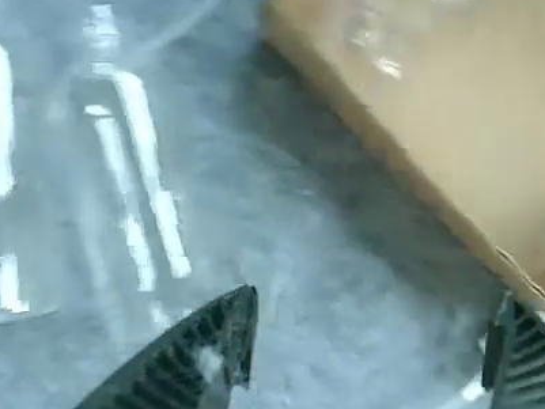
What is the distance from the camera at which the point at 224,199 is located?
0.225 m

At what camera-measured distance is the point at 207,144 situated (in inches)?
8.91

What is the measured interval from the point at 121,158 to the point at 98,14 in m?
0.054

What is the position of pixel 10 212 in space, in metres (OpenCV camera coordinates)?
(-0.092, 0.003, 0.223)

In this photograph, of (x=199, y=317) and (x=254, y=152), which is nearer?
(x=199, y=317)

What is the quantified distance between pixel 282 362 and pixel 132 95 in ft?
0.363

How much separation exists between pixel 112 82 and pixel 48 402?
0.114m

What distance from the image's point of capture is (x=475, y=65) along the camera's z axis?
23.0 centimetres

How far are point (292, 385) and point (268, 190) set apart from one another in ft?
0.231

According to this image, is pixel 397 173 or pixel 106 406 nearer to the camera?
pixel 106 406

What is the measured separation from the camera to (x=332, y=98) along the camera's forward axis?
21.0cm

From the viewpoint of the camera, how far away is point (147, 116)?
0.744 feet

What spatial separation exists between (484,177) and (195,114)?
0.111 metres

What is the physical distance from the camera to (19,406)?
21.8 centimetres

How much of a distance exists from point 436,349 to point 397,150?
0.263 feet

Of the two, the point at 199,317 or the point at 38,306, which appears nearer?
the point at 199,317

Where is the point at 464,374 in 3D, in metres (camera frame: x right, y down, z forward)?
(0.070, 0.062, 0.222)

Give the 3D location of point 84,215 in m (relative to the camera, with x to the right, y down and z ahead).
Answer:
(-0.066, 0.004, 0.224)

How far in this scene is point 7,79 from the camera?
226mm

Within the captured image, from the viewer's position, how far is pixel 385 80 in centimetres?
22.9

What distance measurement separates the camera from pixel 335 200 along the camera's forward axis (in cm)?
22.6
